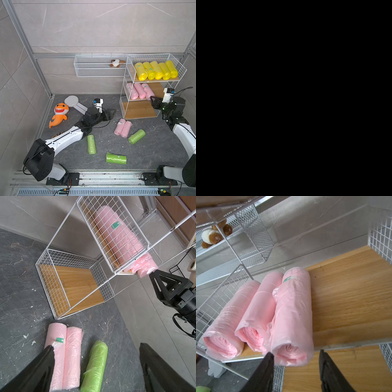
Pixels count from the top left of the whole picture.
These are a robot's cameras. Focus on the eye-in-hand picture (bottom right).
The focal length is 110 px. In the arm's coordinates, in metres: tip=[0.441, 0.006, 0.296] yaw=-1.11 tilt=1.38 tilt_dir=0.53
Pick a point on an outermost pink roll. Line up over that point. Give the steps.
Outermost pink roll: at (293, 304)
Going straight down, the gripper lands at: (303, 363)
Offset right in the picture: about -0.003 m
Offset up in the picture: about 0.050 m
Picture right, in the arm's axes = (cos(yaw), sin(yaw)) = (cos(-1.11), sin(-1.11)) = (0.445, -0.896)
Picture up, in the arm's axes = (-sin(yaw), cos(yaw)) = (0.896, 0.445)
Move = offset right * picture right + offset up * picture up = -0.003 * (0.445, -0.896) + 0.050 * (0.896, 0.445) = (0.043, 0.025) m
Goal = tip + move = (0.441, 0.006) + (0.043, 0.025) = (0.484, 0.031) m
Length of the move = sqrt(0.043^2 + 0.025^2) = 0.050 m
Lined up to begin with (within 0.02 m)? 0.050 >= 0.02, so no
